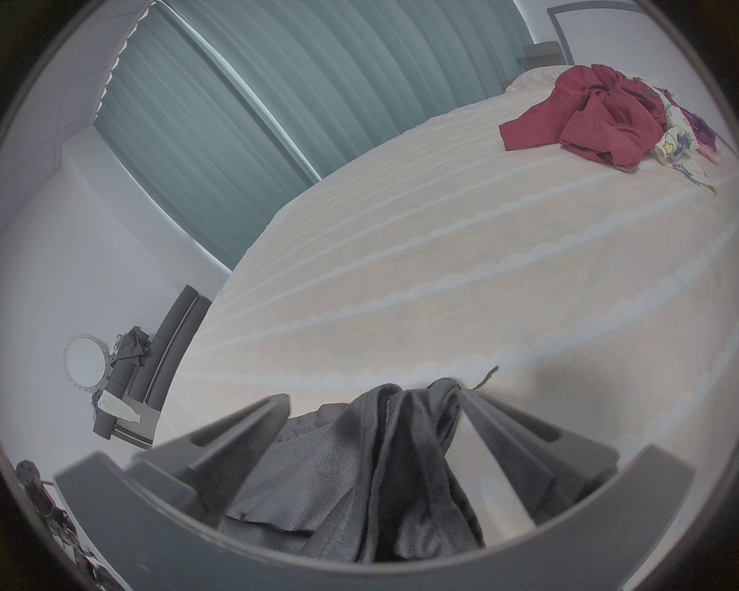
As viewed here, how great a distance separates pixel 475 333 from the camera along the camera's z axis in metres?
0.13

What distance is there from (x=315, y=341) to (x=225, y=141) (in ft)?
5.79

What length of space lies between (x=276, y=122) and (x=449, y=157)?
4.404 ft

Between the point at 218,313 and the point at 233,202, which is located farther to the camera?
the point at 233,202

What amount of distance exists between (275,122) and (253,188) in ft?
1.85

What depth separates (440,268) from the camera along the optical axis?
0.604ft

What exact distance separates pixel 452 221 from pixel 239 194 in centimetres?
184.5

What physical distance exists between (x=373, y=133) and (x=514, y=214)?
4.352 feet

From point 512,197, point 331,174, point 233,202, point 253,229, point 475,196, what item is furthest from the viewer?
point 253,229

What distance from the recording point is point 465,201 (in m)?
0.23

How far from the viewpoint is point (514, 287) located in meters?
0.13

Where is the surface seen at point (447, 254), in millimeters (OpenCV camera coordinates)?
(78, -41, 190)

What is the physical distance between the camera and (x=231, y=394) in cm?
24.5

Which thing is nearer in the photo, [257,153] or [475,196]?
[475,196]

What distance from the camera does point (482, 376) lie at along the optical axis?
0.364 ft

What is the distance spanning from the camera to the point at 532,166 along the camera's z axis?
0.639 ft

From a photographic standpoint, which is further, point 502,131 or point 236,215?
point 236,215

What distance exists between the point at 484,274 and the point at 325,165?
1.48 m

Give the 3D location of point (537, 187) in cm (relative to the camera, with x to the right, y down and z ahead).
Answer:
(19.8, -12.7, 17.1)

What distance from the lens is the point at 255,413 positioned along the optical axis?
71 millimetres

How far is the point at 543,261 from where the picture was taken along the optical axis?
0.417 ft

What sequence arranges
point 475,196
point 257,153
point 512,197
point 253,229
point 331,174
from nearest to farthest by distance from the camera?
1. point 512,197
2. point 475,196
3. point 331,174
4. point 257,153
5. point 253,229

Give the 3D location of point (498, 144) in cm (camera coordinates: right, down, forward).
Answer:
(24.4, -28.5, 27.8)
